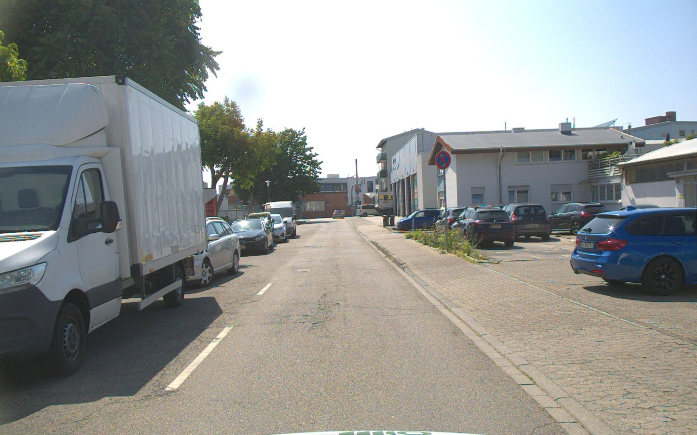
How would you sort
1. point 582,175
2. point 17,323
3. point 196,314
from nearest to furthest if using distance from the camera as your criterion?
point 17,323 → point 196,314 → point 582,175

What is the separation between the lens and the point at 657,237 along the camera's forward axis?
990 cm

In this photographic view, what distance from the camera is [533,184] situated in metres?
42.7

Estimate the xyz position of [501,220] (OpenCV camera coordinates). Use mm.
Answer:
(5469, 243, 21722)

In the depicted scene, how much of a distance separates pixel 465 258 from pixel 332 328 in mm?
9646

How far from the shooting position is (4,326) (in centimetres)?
512

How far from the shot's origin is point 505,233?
2174 cm

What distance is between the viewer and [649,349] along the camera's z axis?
625 cm

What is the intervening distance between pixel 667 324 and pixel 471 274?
6127 millimetres

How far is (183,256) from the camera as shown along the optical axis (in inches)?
378

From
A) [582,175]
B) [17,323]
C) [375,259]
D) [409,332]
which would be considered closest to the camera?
[17,323]

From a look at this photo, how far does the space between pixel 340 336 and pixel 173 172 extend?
13.3ft

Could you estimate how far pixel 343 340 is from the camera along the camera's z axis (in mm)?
7266

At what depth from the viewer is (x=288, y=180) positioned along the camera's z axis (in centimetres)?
7865

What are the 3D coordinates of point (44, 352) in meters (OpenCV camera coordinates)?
(-2.79, 1.19, 5.28)

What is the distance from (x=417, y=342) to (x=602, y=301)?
388 centimetres

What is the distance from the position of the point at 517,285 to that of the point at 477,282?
0.97 meters

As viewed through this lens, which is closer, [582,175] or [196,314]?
[196,314]

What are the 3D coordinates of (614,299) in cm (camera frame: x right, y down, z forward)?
(421, 132, 948)

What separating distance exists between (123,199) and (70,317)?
1898mm

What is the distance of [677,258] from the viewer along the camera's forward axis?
9.87m

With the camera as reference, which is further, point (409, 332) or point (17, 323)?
point (409, 332)

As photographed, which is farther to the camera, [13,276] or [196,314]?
[196,314]
